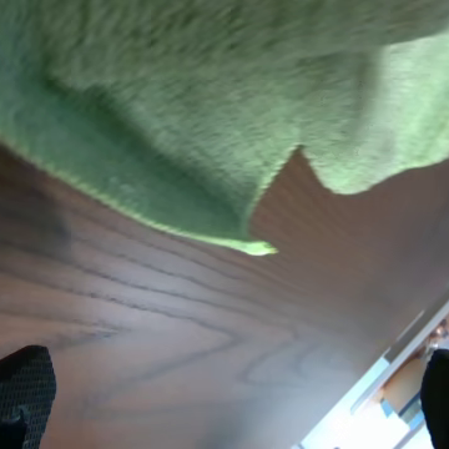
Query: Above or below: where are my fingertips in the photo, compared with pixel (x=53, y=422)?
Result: Above
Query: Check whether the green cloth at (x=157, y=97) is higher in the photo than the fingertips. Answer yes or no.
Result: Yes
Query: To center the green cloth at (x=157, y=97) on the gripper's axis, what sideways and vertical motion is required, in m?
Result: Left by 0.019 meters; up by 0.056 meters
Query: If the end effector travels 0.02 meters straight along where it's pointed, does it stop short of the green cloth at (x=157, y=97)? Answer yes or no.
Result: Yes
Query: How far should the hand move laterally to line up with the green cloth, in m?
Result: Left by 0.019 meters
